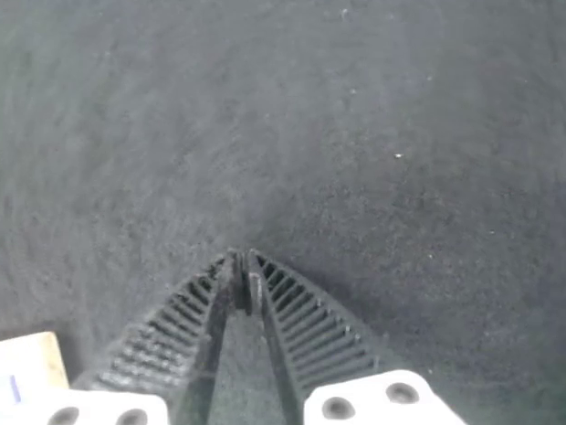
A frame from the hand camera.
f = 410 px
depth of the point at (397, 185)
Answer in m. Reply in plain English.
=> 0.13 m.
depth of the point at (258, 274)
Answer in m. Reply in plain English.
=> 0.11 m.
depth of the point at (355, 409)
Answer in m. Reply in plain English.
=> 0.07 m.
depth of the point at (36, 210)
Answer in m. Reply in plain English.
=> 0.13 m.
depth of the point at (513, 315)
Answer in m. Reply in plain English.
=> 0.13 m.
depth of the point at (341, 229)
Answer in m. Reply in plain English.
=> 0.13 m.
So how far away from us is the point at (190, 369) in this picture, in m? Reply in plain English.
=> 0.08 m.
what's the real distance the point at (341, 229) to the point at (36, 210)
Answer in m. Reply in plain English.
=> About 0.10 m apart.
